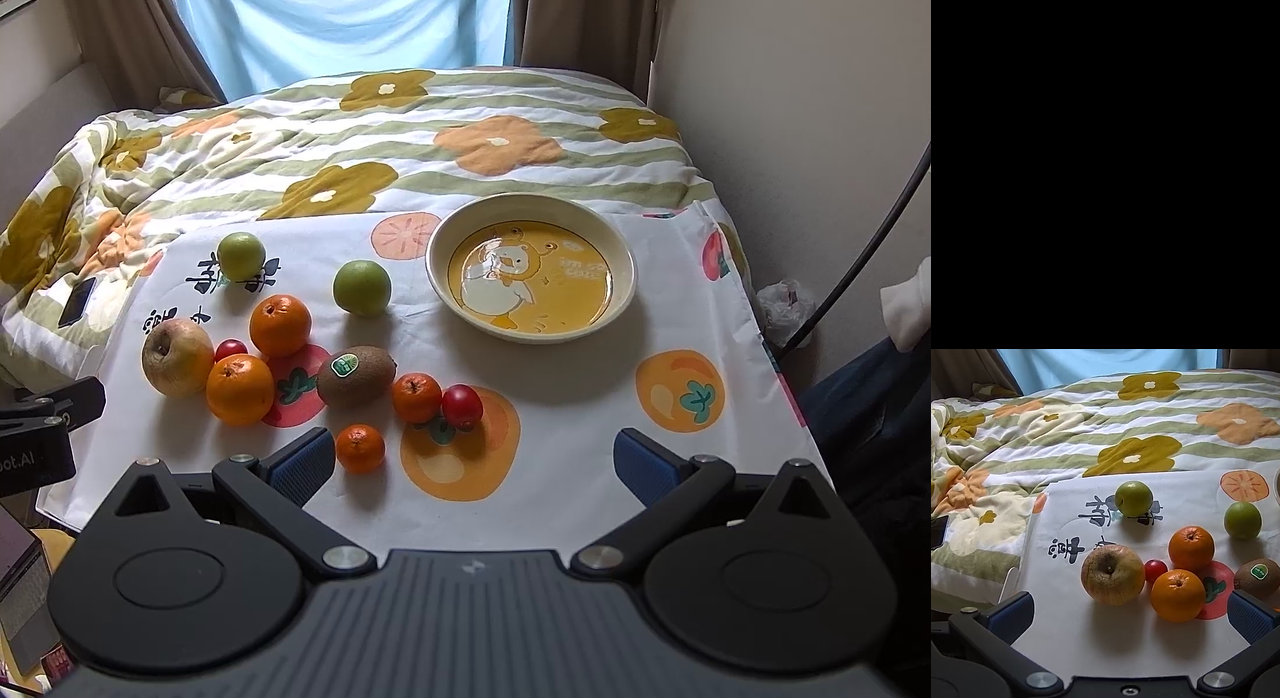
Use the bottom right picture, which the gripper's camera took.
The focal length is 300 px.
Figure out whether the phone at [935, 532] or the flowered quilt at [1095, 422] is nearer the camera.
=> The phone, it seems.
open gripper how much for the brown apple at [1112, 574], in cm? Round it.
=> Approximately 7 cm.
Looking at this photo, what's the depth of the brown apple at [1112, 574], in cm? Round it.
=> It's 33 cm away.
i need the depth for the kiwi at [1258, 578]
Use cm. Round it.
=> 32 cm from the camera.
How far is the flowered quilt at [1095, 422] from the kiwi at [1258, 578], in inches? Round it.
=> That's roughly 36 in.
